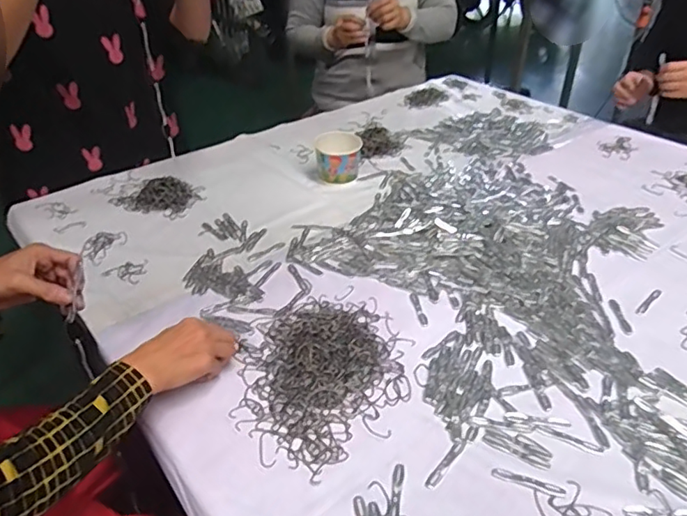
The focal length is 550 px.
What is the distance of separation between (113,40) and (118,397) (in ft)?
2.424

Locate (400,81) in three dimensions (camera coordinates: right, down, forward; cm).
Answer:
(16.0, -49.7, 154.4)

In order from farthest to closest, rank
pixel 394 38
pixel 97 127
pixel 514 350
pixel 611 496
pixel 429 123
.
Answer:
pixel 394 38 → pixel 429 123 → pixel 97 127 → pixel 514 350 → pixel 611 496

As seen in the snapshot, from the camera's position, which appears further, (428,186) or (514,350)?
(428,186)

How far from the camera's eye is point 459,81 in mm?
1578

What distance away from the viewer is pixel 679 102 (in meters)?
1.227

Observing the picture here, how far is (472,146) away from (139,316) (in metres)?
0.785

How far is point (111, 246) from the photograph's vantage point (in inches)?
35.65

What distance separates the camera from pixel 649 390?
2.090 feet

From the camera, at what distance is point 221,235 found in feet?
3.047

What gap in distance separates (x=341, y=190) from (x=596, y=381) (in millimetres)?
574

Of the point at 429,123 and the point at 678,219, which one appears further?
the point at 429,123

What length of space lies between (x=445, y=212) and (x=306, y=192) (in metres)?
0.277

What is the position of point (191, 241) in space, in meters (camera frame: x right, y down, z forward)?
(-0.251, -0.027, 0.910)

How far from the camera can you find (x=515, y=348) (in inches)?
27.49

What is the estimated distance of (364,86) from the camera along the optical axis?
5.123 feet

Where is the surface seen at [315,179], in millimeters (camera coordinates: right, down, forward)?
(-55, -156, 1090)

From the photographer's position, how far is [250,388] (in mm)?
648

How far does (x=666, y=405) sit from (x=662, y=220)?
1.421 ft

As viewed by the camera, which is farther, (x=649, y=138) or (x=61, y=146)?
(x=649, y=138)

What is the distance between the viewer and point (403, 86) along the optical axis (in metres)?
1.539

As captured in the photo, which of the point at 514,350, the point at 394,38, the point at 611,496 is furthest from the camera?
the point at 394,38

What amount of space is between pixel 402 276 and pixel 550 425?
11.99 inches
